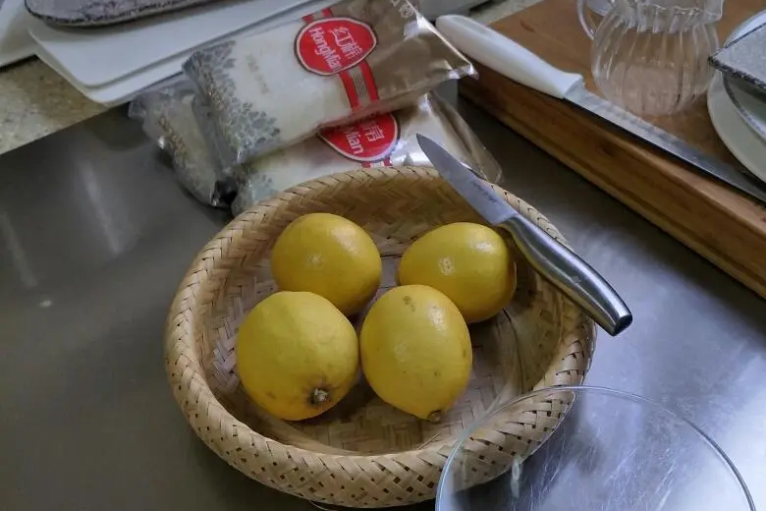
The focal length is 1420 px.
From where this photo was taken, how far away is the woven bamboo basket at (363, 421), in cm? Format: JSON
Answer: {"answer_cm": 81.9}
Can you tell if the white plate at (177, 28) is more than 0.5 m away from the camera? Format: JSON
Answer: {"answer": true}
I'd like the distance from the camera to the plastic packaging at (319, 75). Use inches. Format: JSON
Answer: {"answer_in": 38.3}
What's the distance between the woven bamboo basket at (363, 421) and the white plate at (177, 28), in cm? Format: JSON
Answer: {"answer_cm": 43.1}
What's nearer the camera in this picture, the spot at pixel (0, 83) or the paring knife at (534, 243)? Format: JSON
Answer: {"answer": "paring knife at (534, 243)"}
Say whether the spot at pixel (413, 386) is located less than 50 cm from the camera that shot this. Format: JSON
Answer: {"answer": false}
